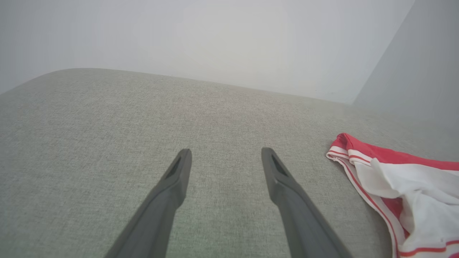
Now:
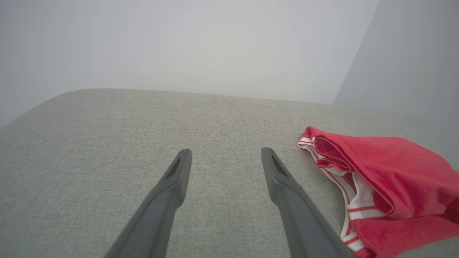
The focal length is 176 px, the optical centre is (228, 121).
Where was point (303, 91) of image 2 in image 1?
[321, 88]
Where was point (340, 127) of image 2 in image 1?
[372, 134]
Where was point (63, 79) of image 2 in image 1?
[58, 55]
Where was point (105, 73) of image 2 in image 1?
[104, 52]
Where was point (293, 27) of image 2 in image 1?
[319, 12]
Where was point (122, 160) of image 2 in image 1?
[106, 162]
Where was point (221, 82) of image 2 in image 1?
[232, 71]
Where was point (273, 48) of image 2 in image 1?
[293, 36]
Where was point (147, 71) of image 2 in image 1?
[151, 53]
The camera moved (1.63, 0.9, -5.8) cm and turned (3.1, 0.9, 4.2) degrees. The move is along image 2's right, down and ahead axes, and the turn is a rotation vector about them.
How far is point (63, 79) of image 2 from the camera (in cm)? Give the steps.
Match in image 1: (58, 55)
Lens distortion: too large to triangulate
Estimated depth ~ 58.8 cm
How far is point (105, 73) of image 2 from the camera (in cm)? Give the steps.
Match in image 1: (104, 52)
Lens distortion: small
Without the rotation = (104, 52) rotated by (-3.1, -0.9, -4.2) degrees = (98, 71)
Shift in x = 98 - 105 = -7 px, too small to triangulate
Estimated depth ~ 59.5 cm
